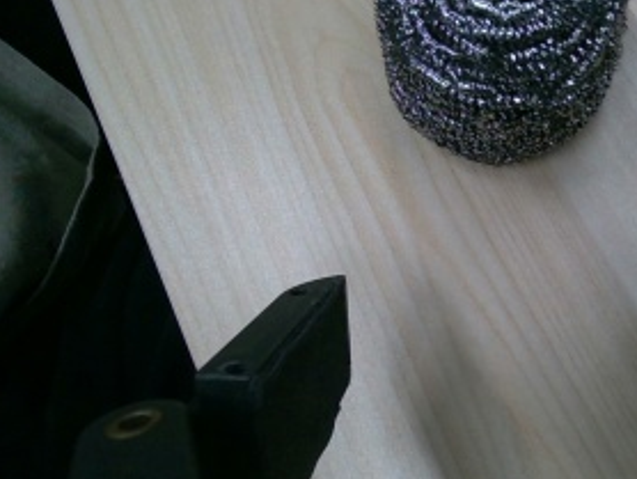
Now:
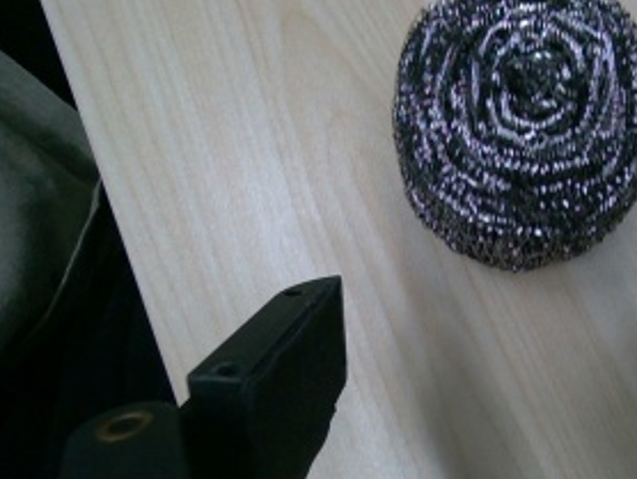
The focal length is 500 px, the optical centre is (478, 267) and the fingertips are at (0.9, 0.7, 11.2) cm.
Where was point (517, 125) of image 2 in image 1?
out of view
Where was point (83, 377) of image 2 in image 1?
[83, 341]
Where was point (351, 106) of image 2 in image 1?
[337, 30]
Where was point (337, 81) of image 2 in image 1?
[322, 7]
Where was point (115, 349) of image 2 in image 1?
[114, 312]
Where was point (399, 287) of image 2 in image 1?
[399, 214]
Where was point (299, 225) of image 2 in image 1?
[291, 143]
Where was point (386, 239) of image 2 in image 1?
[374, 149]
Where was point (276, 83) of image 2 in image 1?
[263, 14]
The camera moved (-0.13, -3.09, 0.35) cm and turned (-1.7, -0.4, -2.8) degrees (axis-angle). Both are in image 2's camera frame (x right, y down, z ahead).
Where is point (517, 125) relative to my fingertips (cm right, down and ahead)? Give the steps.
In image 1: out of view, so can't triangulate
Depth ≈ 9.6 cm
Right of the camera = (x − centre x) × depth / focal length = (517 − 478) × 9.6 / 500 = 0.7 cm
Down from the camera = (y − centre y) × depth / focal length = (125 − 267) × 9.6 / 500 = -2.7 cm
Offset = (right, down, depth) − fingertips = (0.7, -2.7, 9.6) − (0.9, 0.7, 11.2) = (-0.2, -3.4, -1.6) cm
Between the fingers? no
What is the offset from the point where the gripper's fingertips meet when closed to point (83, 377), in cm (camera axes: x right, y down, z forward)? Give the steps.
In image 1: (83, 341)
Lens distortion: small
With the camera's turn undone = (83, 341) rotated by (1.7, 0.4, 2.8) degrees = (87, 306)
Shift in y = 306 − 377 = -71 px
Pixels from centre = 306 − 267 = 39 px
Depth = (focal length × move down − pixels from centre × move ahead) / shift = (500 × (-3.09) − 39 × 0.35) / (-71) = (-1545 − 13.65) / (-71) = -1558.65 / (-71) = 22.0 cm
Right of the camera ≈ -17.6 cm
Down from the camera ≈ 4.8 cm
Offset = (right, down, depth) − fingertips = (-17.6, 4.8, 22.0) − (0.9, 0.7, 11.2) = (-18.5, 4.1, 10.8) cm
Between the fingers? no
